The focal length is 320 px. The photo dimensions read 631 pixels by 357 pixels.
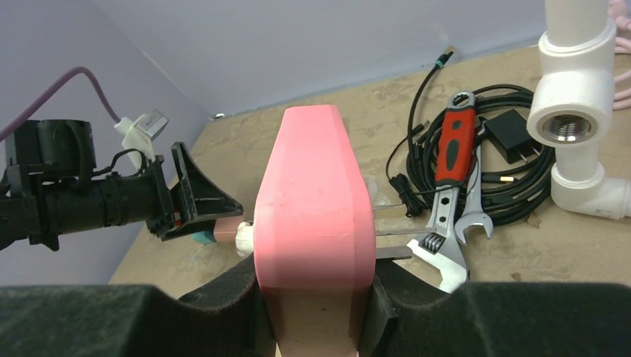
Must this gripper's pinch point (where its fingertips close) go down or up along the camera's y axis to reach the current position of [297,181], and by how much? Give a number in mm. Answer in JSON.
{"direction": "up", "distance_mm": 26}

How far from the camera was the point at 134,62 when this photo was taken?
0.707 meters

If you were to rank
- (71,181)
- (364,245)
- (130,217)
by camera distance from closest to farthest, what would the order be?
(364,245) < (71,181) < (130,217)

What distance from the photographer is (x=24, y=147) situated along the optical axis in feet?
1.006

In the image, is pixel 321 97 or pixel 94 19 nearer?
pixel 321 97

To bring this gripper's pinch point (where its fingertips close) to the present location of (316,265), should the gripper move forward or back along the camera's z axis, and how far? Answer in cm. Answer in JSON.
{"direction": "back", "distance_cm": 6.9}

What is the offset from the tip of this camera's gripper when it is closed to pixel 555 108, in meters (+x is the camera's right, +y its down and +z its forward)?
(0.128, -0.067, 0.025)

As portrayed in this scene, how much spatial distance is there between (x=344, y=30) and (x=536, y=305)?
567mm

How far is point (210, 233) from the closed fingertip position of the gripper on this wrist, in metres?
0.391

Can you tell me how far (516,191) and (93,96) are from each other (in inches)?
29.40

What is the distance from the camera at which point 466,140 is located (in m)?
0.354

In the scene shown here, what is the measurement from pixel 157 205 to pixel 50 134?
0.406ft

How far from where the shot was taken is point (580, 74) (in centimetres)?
17.3

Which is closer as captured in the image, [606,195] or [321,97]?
[606,195]

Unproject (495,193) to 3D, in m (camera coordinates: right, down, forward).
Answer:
(0.173, 0.010, 0.318)

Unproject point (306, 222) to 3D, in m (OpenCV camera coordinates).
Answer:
(-0.004, 0.010, 0.080)

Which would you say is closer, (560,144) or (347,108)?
(560,144)

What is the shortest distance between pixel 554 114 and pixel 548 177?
14.3cm

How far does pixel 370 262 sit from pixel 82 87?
0.756m

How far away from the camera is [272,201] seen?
8.3 cm

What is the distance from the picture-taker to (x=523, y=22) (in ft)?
1.439

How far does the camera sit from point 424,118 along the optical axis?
0.442 meters

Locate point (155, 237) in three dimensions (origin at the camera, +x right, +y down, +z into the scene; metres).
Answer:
(-0.323, 0.106, 0.625)

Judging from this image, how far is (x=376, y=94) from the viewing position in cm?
52.8

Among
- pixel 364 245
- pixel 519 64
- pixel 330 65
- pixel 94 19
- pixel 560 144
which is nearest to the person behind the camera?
pixel 364 245

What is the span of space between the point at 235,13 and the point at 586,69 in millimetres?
550

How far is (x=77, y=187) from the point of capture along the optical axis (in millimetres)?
335
